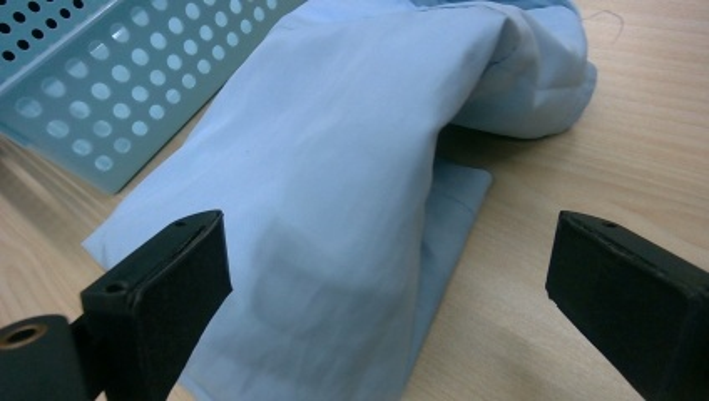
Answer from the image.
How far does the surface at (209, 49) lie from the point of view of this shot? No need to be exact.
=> 25 centimeters
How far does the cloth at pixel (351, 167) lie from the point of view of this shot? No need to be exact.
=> 10 centimeters
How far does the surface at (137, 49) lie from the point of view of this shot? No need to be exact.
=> 21 centimeters
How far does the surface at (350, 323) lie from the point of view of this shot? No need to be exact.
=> 10 centimeters
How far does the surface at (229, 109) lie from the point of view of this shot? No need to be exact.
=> 19 centimeters
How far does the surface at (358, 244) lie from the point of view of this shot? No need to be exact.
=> 10 centimeters
